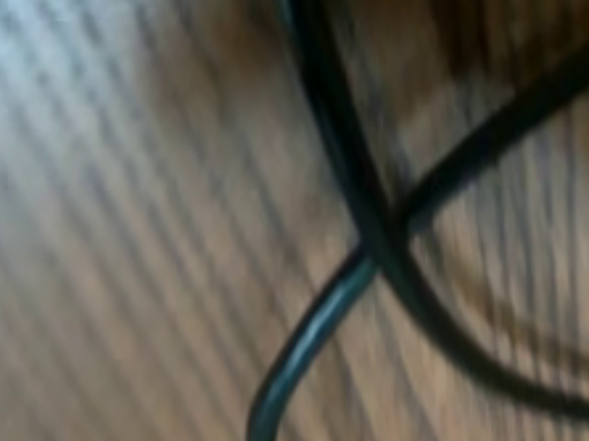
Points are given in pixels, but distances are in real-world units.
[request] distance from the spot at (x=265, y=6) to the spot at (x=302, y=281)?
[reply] It's about 45 millimeters.
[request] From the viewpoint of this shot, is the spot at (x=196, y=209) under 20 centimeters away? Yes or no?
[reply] yes
